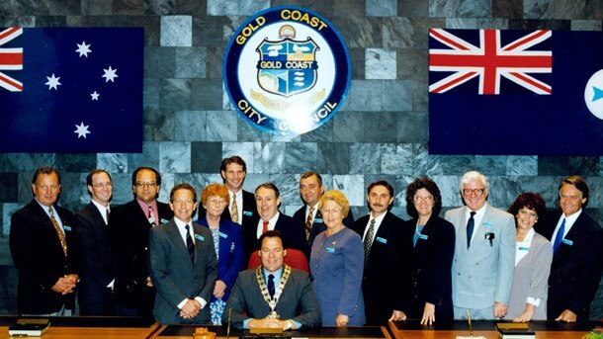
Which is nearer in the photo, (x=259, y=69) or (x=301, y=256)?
(x=301, y=256)

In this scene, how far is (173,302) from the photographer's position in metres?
5.33

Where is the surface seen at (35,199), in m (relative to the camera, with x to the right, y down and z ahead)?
(-2.16, 0.24, 6.21)

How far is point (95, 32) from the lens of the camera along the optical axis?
777cm

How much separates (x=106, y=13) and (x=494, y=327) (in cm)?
513

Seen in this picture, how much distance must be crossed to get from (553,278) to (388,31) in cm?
314

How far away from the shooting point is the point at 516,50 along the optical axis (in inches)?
304

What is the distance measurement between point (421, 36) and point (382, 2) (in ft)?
1.74

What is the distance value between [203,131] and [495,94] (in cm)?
300

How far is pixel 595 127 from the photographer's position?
775cm

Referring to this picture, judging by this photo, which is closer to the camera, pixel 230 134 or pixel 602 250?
pixel 602 250

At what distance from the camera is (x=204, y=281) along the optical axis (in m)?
5.54

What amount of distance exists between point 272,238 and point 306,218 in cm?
147

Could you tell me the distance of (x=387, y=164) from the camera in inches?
307

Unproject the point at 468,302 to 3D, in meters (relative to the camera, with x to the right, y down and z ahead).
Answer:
(1.21, 0.97, 5.54)

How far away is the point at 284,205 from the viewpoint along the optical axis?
7.81 meters

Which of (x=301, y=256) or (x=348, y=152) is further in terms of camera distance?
(x=348, y=152)

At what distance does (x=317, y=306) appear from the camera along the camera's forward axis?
16.5 ft

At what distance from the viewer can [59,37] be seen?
25.5ft

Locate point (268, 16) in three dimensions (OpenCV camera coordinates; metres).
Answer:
(-0.34, -1.56, 7.80)

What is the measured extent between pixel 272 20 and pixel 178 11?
3.19 ft
